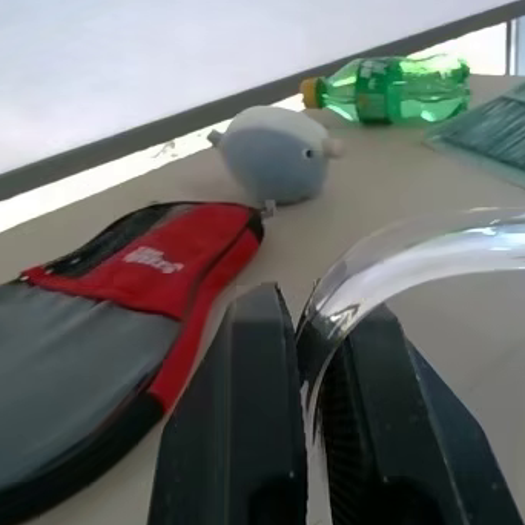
[request] Measure the width of the green bottle at pixel column 384, row 88 from the image. Use mm.
[reply] approx. 60 mm
[request] How long is it, the green bottle at pixel column 384, row 88 in mm?
[reply] approx. 156 mm
